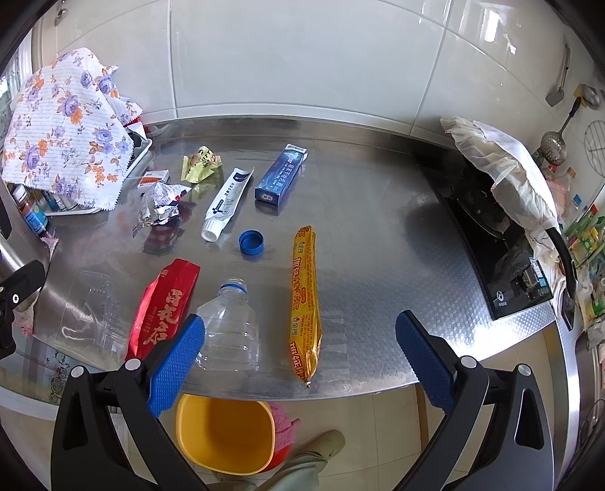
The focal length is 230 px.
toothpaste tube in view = Yep
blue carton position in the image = [282, 175]
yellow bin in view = Yep
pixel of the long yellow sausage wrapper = [304, 302]
